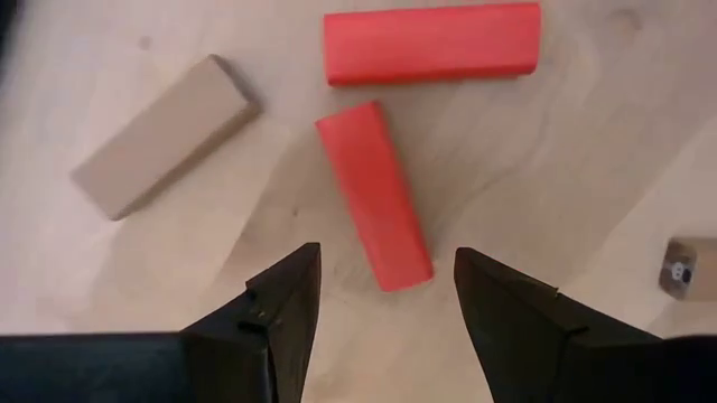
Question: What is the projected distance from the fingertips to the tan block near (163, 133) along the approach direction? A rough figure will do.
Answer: 40 mm

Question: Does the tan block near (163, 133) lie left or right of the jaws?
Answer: Left

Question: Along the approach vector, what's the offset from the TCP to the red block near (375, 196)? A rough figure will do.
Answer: 37 mm

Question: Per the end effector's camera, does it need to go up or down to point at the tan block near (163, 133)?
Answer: Up

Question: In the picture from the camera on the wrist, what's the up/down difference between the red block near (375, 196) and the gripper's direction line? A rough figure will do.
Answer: Up by 10 mm

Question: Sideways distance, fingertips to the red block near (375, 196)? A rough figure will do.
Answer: Left by 5 mm

